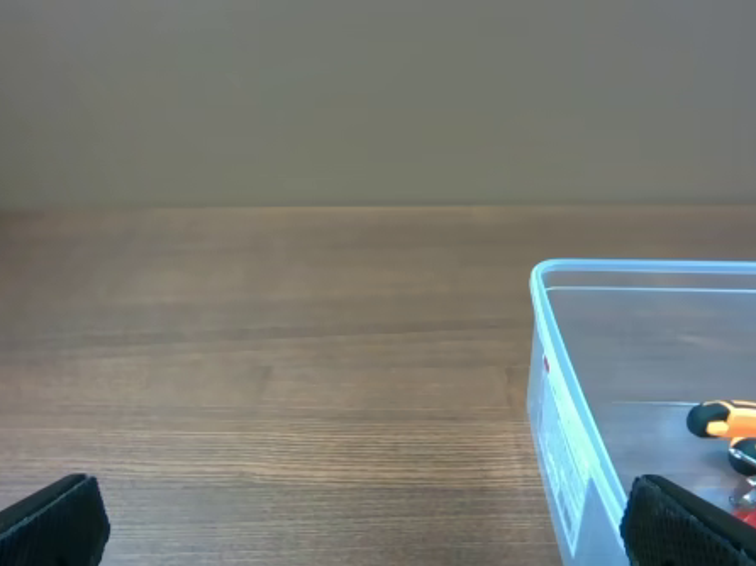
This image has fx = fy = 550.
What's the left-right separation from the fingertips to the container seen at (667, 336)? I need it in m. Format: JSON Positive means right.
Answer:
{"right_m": 0.174}
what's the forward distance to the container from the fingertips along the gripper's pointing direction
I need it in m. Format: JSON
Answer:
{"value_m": 0.208}
